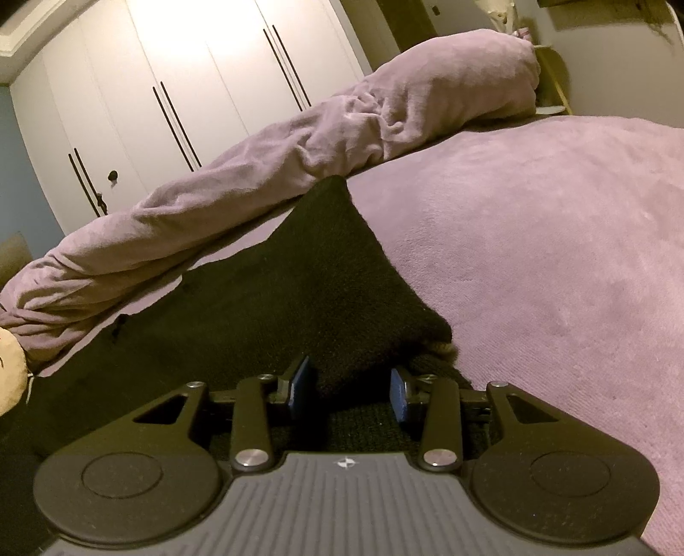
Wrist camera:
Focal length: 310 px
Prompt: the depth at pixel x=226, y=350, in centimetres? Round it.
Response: Looks like 18 centimetres.

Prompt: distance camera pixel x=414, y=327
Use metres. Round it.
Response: About 0.12 metres from the camera.

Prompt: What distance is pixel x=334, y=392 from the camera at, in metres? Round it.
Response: Maybe 0.12 metres.

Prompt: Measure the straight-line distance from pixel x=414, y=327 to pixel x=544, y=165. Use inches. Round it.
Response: About 10 inches.

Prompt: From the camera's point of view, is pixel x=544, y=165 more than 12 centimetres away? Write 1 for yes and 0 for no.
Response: 1

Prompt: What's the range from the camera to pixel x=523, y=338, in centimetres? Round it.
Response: Its depth is about 12 centimetres.

